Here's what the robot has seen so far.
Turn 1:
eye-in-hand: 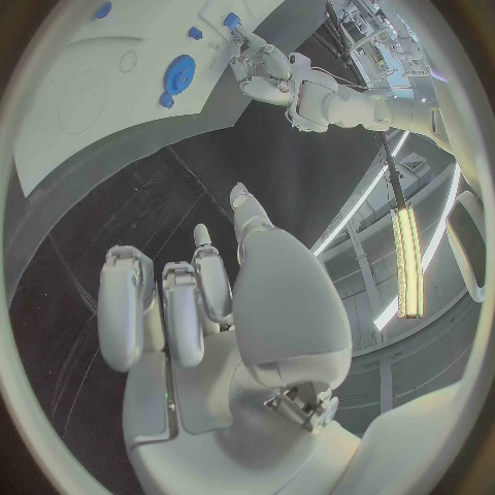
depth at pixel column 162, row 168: 73.4 centimeters
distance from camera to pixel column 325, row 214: 104.6 centimeters
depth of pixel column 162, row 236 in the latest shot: 69.1 centimeters
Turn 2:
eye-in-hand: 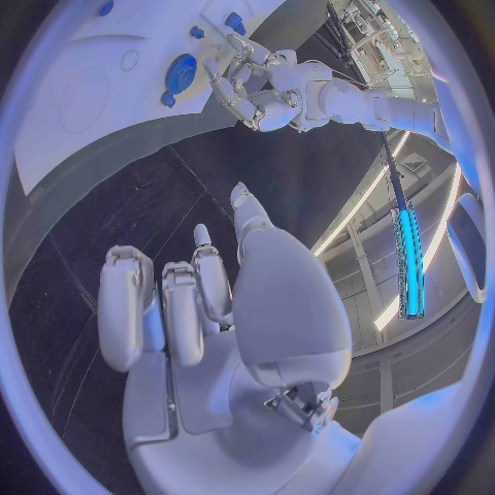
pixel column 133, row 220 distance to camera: 57.5 centimeters
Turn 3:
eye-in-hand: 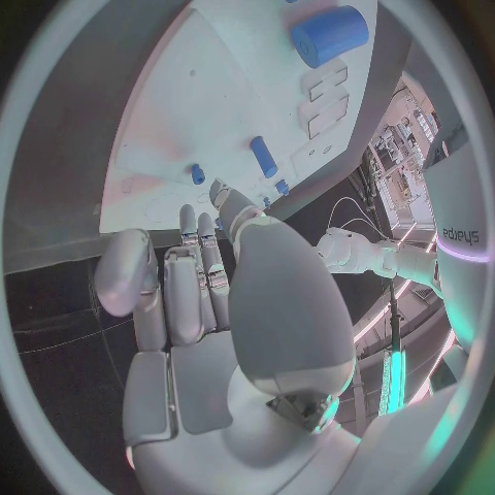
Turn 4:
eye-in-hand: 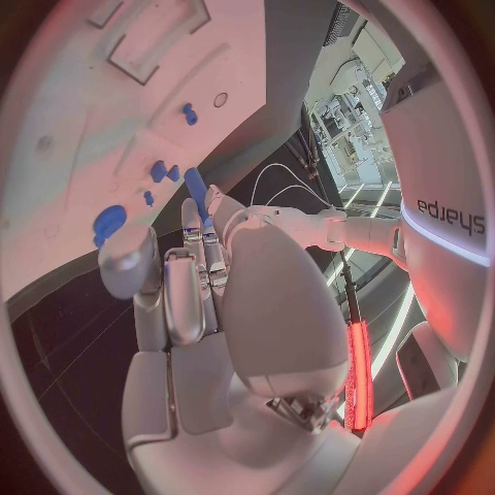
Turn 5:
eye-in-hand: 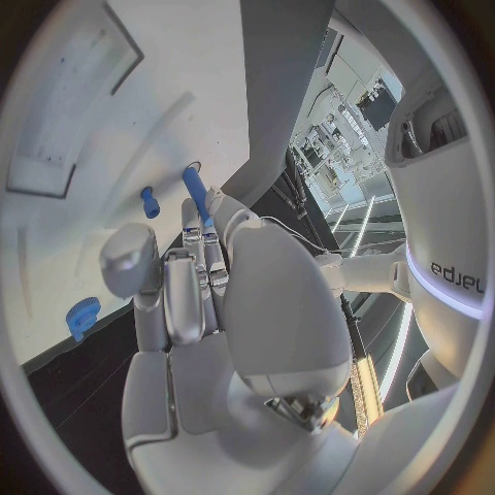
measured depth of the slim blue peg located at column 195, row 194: 13.0 centimeters
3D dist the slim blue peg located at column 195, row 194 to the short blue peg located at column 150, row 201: 4.4 centimeters
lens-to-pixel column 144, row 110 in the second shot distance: 15.4 centimeters
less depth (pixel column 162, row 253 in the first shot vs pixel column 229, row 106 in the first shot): Pixel column 229, row 106 in the first shot
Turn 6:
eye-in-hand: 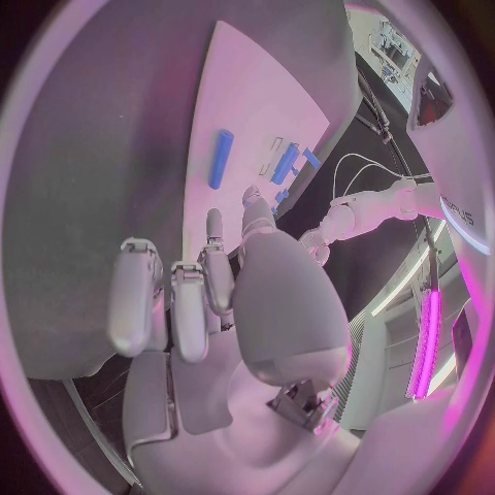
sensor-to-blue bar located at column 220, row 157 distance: 11.6 centimeters
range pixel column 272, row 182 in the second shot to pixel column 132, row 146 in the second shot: 88.6 centimeters
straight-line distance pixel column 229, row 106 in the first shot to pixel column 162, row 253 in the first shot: 65.3 centimeters
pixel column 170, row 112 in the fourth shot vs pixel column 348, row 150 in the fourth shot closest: Pixel column 170, row 112 in the fourth shot
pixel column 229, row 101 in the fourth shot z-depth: 16.7 centimeters
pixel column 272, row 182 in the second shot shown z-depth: 93.7 centimeters
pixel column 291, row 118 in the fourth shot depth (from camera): 37.9 centimeters
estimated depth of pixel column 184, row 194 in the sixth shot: 13.8 centimeters
